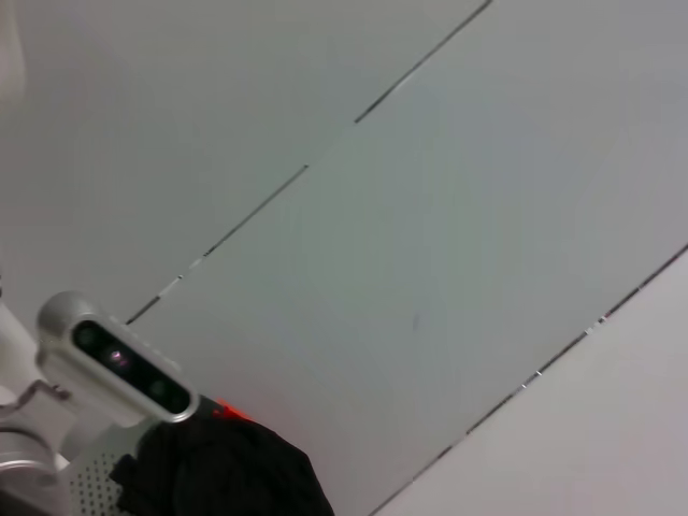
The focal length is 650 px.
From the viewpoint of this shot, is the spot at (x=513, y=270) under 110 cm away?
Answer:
yes
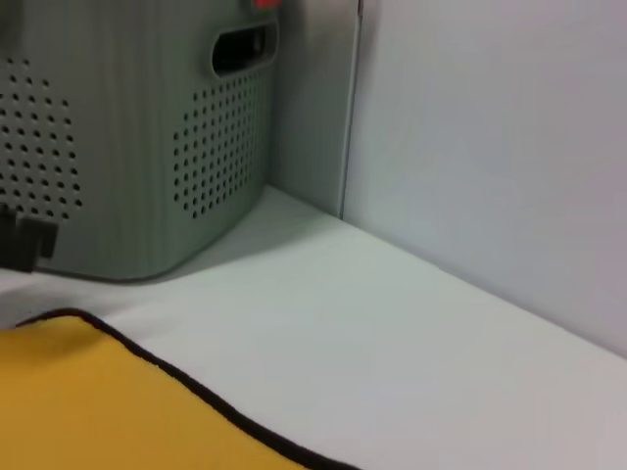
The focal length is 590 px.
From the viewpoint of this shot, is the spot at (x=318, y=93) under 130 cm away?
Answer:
yes
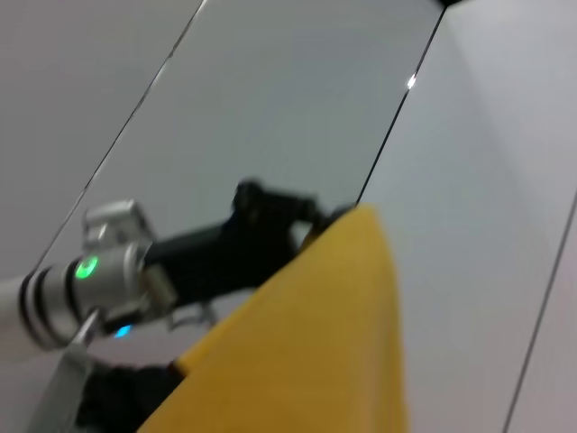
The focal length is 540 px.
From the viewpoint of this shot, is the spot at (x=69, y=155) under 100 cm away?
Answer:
yes
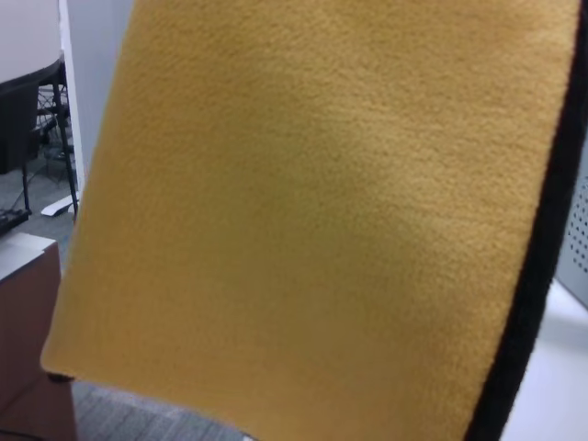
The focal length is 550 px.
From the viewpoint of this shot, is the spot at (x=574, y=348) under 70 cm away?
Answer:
yes
